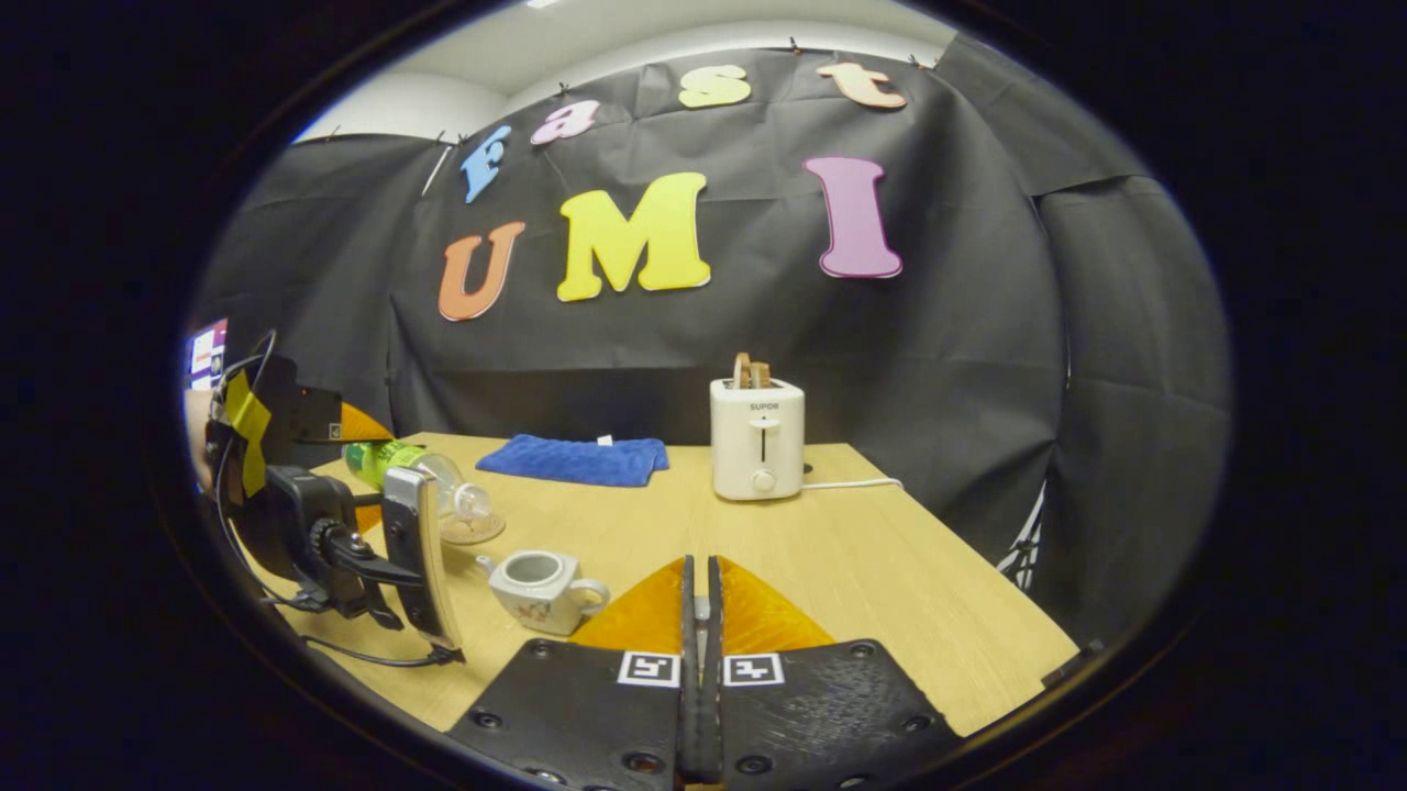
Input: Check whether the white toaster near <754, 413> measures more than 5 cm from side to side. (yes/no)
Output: yes
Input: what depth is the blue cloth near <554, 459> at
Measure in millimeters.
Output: From the viewpoint of this photo, the blue cloth near <554, 459> is 631 mm away.
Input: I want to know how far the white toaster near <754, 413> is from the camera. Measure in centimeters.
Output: In this image, the depth of the white toaster near <754, 413> is roughly 46 cm.
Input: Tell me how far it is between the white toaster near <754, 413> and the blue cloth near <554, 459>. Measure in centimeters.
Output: The Euclidean distance from the white toaster near <754, 413> to the blue cloth near <554, 459> measures 39 cm.
